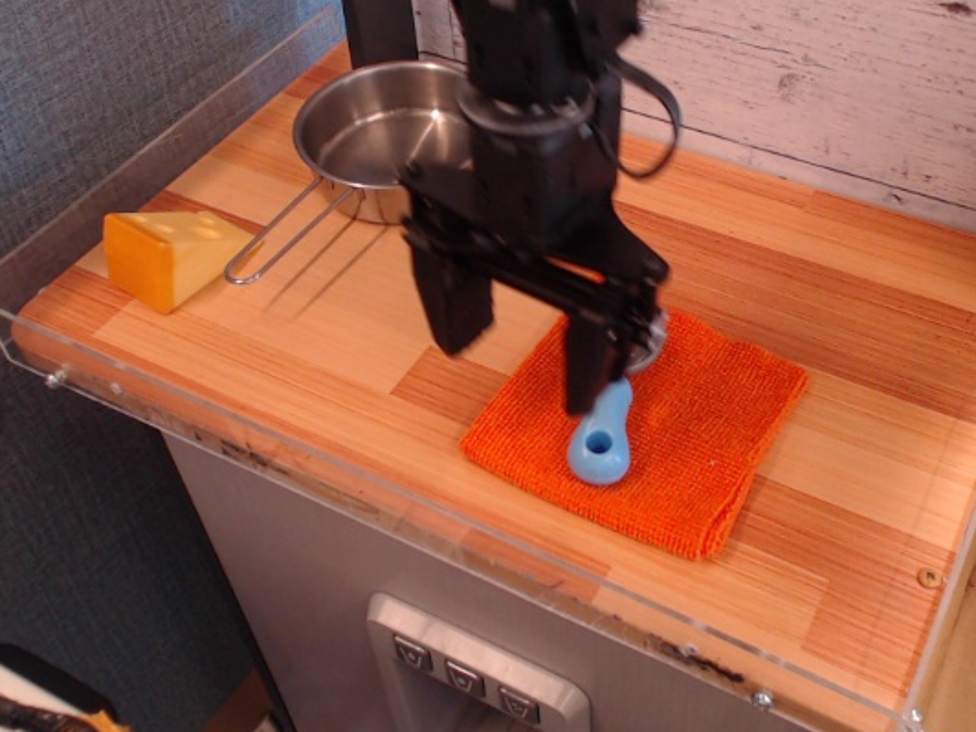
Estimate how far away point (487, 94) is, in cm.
32.2
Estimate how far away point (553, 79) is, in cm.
31.1
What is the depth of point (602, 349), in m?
0.352
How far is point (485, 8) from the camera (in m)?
0.304
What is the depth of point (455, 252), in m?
0.379
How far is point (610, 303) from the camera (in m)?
0.347
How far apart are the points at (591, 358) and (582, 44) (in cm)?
10.2
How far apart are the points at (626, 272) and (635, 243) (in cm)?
1.4
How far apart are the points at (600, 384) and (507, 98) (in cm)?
10.0
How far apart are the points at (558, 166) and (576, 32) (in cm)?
4.6
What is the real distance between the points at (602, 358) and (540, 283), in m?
0.033
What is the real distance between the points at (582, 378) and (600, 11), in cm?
12.0
